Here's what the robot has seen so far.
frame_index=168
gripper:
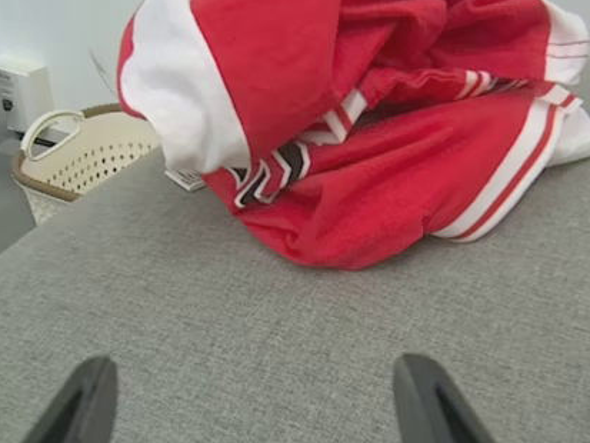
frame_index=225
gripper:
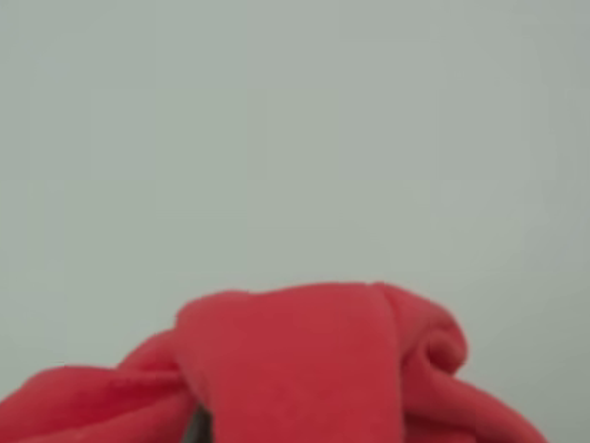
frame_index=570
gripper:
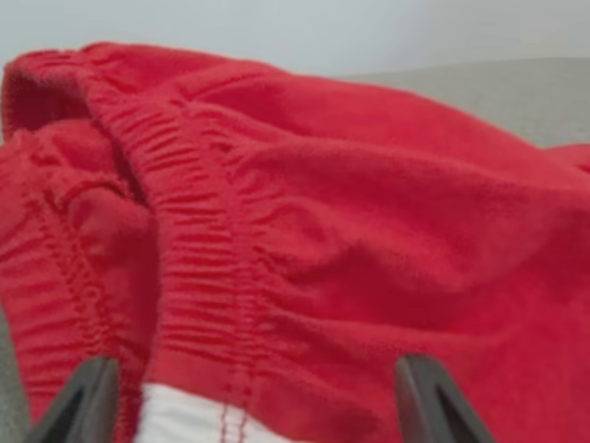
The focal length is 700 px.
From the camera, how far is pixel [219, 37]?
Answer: ~50.0cm
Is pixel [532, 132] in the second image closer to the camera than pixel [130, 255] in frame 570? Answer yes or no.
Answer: no
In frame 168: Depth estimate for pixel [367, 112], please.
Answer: ~29.2cm
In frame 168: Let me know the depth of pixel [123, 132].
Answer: ~93.0cm
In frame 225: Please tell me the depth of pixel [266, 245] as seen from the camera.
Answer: ~46.0cm
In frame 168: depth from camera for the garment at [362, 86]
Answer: ~26.3cm
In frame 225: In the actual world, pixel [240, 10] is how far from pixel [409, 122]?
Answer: ~12.0cm
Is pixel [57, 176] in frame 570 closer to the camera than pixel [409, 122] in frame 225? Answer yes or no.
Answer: yes
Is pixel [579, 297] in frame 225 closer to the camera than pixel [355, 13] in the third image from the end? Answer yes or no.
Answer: no
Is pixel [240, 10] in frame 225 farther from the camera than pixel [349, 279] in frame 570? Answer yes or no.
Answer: yes
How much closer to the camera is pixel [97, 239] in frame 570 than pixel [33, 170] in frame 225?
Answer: 32.8cm
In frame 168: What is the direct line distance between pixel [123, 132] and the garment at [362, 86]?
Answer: ~71.5cm
